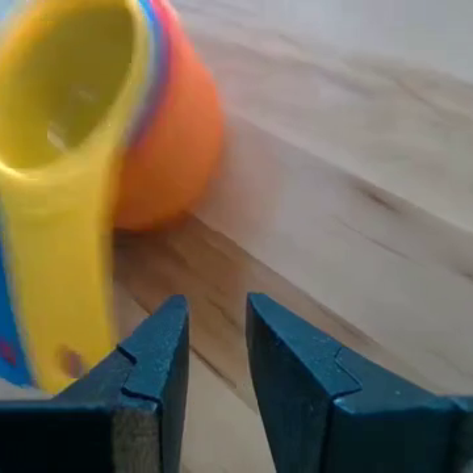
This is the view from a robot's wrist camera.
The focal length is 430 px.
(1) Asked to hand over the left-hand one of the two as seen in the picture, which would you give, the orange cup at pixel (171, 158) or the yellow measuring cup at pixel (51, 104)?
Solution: The yellow measuring cup
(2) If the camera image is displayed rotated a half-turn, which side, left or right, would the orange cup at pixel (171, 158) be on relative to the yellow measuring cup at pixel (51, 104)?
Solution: Left
